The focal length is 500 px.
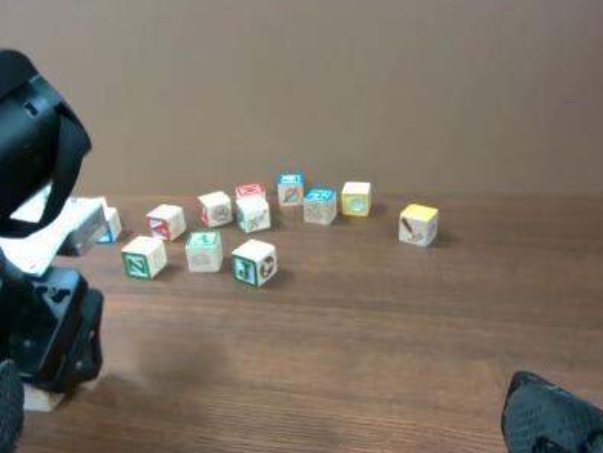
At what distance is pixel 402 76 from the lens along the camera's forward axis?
0.564 m

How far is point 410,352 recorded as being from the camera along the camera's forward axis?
1.238 feet

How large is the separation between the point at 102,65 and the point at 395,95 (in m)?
0.361

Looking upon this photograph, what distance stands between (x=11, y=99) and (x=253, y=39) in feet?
1.267

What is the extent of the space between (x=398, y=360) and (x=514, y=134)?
1.106 ft

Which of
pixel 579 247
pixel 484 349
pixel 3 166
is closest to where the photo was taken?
pixel 3 166

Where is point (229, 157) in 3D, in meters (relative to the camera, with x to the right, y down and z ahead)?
(-0.094, -0.090, 0.638)

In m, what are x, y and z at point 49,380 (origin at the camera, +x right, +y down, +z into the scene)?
(-0.142, 0.087, 0.272)

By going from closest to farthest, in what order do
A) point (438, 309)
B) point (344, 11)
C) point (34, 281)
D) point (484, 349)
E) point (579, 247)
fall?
point (34, 281), point (484, 349), point (438, 309), point (579, 247), point (344, 11)

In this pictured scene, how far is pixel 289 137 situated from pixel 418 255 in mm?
222

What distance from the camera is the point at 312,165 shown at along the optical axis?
62.8cm

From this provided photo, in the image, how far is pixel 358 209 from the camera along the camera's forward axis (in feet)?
1.897

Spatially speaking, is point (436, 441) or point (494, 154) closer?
point (436, 441)

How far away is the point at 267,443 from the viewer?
31.0cm

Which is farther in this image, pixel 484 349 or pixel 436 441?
pixel 484 349

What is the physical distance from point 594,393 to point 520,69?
13.74 inches

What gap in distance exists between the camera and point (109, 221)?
0.546 meters

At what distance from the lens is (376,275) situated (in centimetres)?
47.2

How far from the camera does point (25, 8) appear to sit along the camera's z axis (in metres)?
0.575

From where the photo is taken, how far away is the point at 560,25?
0.520m

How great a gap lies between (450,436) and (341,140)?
38.0cm

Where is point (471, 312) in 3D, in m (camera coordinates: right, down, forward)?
(0.138, 0.070, 0.417)

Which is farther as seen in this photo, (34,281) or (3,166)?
(34,281)
